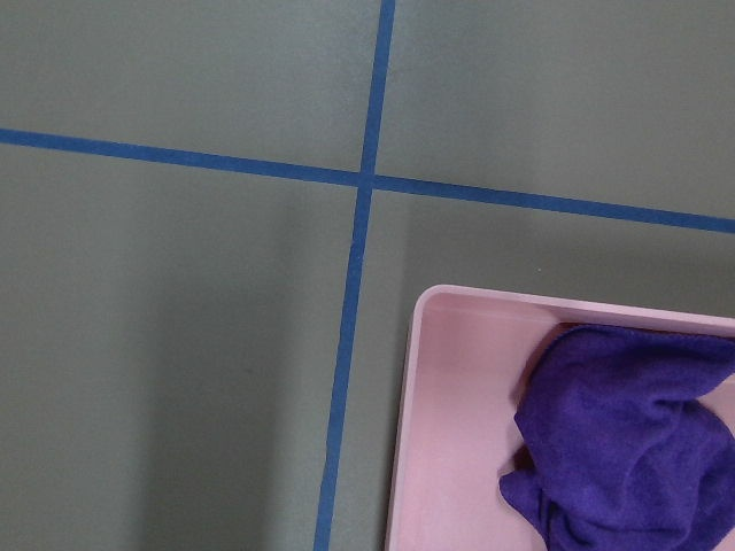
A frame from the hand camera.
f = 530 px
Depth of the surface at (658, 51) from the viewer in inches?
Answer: 15.0
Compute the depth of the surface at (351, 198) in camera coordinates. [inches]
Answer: 14.5
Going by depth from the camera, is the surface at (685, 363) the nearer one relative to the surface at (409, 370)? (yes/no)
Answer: No.
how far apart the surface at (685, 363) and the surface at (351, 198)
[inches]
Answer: 9.3
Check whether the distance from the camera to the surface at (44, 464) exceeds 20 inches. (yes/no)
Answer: No.
